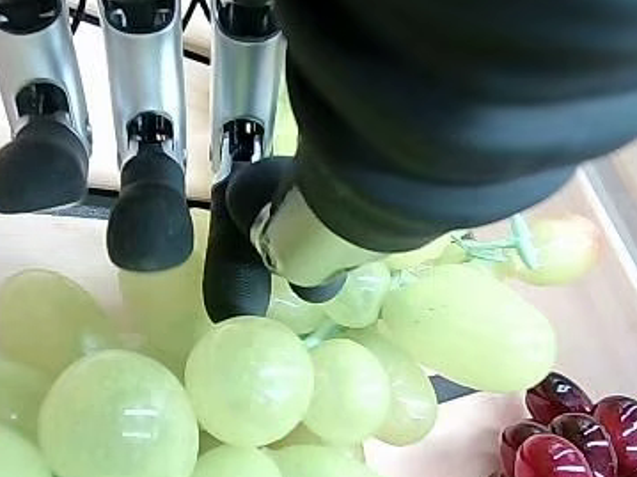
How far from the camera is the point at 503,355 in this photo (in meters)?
0.135

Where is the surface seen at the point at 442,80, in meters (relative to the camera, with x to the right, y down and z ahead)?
(0.011, -0.014, 0.056)

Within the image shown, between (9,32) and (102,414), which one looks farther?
(9,32)

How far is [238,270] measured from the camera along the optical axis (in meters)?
0.115

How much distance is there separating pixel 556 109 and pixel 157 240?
0.244 ft

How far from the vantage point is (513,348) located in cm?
13.5

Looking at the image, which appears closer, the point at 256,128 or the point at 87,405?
the point at 87,405

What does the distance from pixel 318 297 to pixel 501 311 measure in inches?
1.89

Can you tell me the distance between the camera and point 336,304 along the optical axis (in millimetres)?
132

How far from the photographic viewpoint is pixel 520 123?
0.058m

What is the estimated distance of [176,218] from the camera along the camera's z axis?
0.112 m

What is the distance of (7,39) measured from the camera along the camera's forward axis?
0.105 meters

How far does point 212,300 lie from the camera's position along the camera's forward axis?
0.375 feet

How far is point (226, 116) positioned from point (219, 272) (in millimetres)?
41

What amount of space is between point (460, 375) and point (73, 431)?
0.092m

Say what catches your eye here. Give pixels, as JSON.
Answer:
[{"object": "green grapes", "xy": [188, 456]}]

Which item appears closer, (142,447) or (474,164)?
(474,164)

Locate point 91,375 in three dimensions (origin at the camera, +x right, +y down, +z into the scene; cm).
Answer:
(-3.8, 2.3, 8.7)
